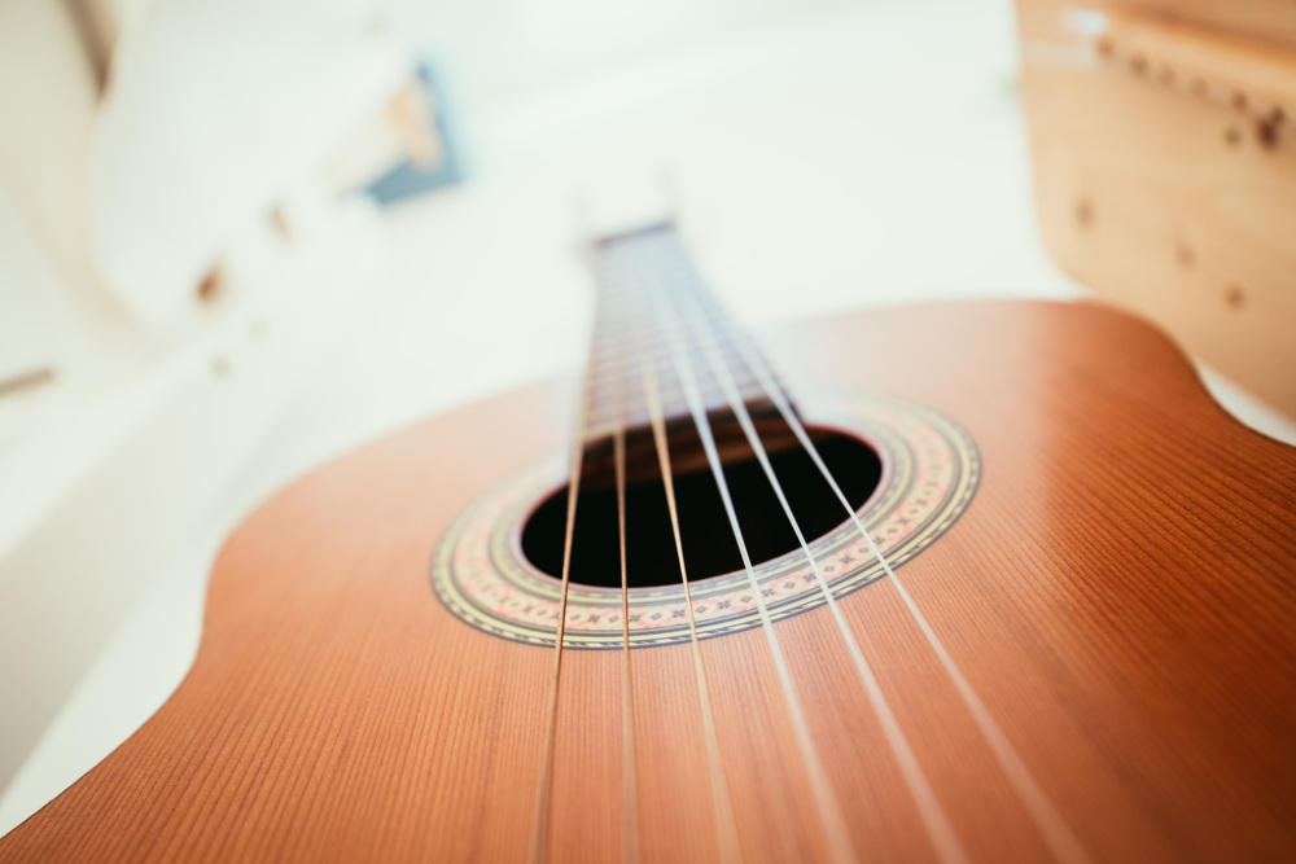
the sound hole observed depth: 27.5 cm.
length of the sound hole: 8.6 cm.
